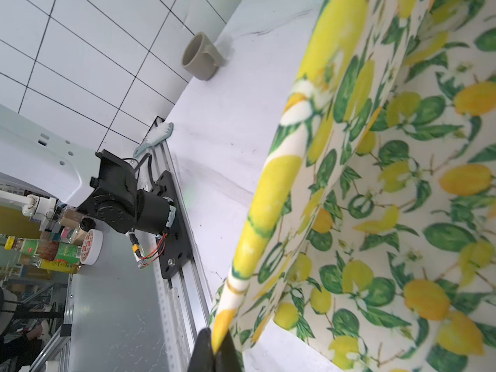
In the real world, how wide is the grey mug at pixel column 201, row 56 (centimeters)? Answer: The grey mug at pixel column 201, row 56 has a width of 7.7cm.
ok so the grey mug at pixel column 201, row 56 and the skirt at pixel column 430, row 216, which one is further away from the camera in this shot Answer: Of the grey mug at pixel column 201, row 56 and the skirt at pixel column 430, row 216, the camera is farther from the grey mug.
